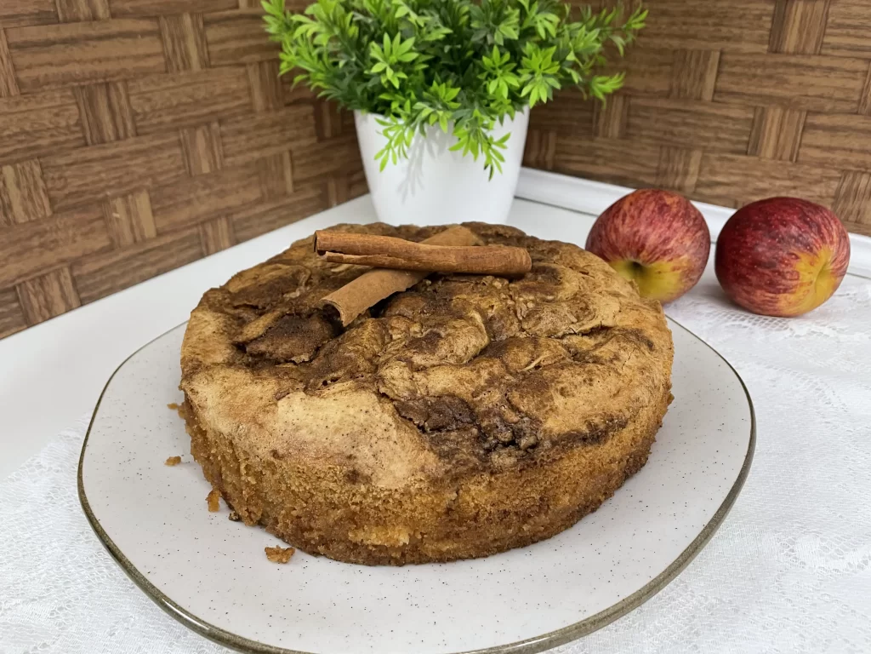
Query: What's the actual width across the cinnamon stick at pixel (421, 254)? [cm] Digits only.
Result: 1.1
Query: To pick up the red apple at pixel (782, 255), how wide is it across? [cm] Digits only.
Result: 6.9
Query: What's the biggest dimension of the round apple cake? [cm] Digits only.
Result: 17.4
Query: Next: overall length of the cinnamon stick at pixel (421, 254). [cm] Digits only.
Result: 9.1
